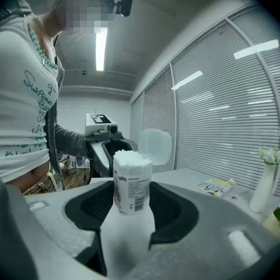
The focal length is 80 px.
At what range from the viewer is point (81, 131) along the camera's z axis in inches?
102.85

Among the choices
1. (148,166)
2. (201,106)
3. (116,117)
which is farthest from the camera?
(116,117)

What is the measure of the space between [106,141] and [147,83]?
2260 mm

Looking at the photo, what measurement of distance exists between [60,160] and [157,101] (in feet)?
9.886

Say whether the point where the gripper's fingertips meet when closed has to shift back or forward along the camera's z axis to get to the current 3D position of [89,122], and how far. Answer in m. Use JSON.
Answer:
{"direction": "forward", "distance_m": 0.078}

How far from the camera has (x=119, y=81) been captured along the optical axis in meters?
2.953

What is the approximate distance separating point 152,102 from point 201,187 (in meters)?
1.748

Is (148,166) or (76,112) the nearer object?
(148,166)

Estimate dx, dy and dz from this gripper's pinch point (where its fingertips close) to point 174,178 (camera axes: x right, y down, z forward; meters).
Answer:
(0.319, 0.275, 0.547)

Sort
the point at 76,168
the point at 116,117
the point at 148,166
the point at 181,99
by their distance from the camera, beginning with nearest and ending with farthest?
the point at 148,166, the point at 181,99, the point at 76,168, the point at 116,117

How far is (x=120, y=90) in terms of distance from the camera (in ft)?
9.398

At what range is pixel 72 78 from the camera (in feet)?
6.788

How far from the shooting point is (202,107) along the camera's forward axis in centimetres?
77.6

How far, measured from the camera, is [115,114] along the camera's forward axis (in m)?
3.118

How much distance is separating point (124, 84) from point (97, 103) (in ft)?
4.641

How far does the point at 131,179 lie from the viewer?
8.0 cm

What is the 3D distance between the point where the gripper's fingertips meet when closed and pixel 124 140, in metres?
0.124

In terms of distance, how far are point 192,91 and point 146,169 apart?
1204 mm

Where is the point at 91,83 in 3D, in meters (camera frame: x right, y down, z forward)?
(-1.820, -2.208, 2.497)

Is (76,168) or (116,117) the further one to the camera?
(116,117)

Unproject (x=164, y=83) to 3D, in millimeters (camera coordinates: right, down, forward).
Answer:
(472, -1045, 1360)

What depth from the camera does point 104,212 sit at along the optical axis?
0.216 ft

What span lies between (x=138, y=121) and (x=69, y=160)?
2587 mm

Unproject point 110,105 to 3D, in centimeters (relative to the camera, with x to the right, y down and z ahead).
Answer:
(-116.4, -139.2, 306.3)

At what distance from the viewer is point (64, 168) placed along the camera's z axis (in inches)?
74.66

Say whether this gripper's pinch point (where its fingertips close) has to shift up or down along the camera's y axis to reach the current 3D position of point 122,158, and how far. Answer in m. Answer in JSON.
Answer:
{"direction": "up", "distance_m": 0.032}

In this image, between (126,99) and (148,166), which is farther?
(126,99)
